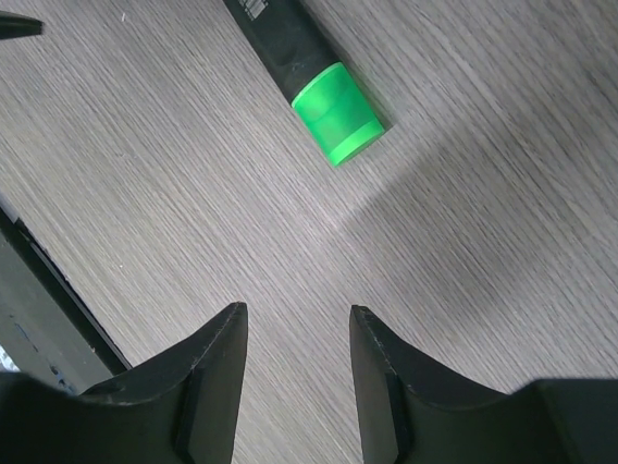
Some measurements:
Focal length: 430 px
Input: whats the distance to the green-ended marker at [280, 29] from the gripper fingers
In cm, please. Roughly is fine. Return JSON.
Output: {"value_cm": 11}
